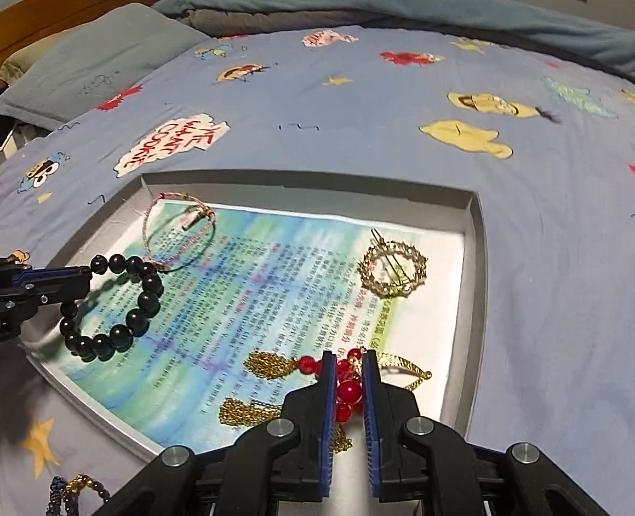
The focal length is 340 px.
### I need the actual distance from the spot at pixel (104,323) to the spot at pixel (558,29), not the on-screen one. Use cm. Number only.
116.9

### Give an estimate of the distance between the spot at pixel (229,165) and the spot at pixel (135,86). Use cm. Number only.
60.9

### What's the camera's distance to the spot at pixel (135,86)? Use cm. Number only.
67.0

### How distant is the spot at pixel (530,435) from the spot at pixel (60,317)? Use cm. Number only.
31.3

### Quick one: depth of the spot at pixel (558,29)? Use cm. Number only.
61.6

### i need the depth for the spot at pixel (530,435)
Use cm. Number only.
11.3

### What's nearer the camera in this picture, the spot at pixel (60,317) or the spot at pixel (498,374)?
spot at pixel (498,374)

